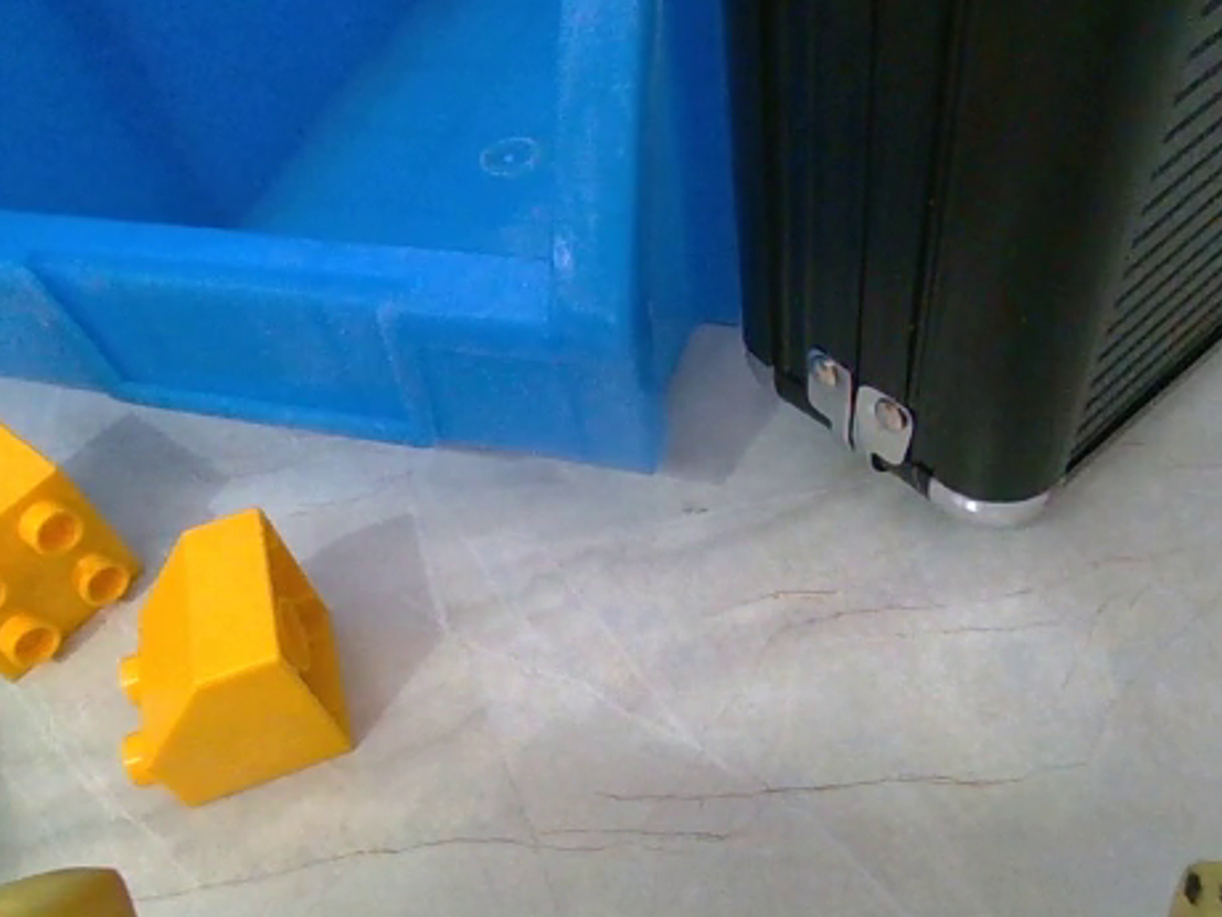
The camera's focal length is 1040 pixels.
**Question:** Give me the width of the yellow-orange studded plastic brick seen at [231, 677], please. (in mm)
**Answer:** 35 millimeters

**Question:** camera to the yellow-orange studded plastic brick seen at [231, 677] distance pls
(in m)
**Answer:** 0.152 meters

